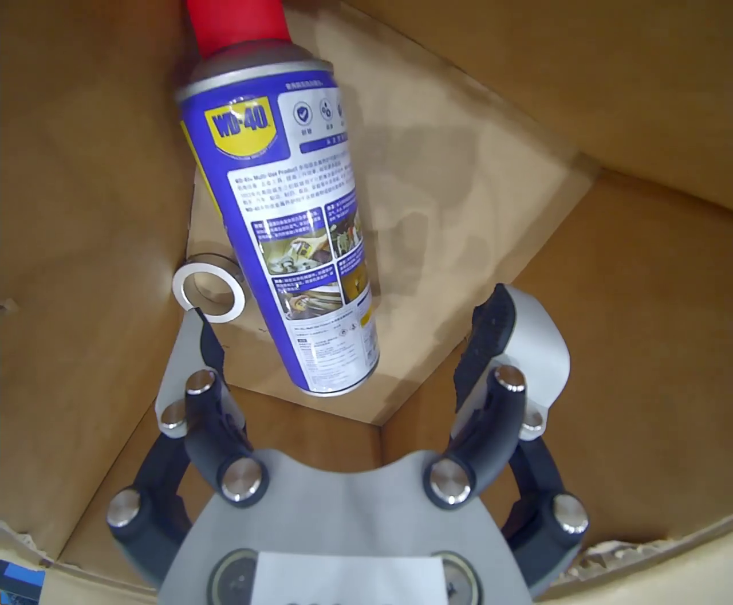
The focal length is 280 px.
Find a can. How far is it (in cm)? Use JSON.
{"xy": [263, 122], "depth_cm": 9.0}
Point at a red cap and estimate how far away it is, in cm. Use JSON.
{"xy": [222, 24], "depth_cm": 8.5}
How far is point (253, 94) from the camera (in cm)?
8.6
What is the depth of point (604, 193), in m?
0.150
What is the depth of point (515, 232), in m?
0.173
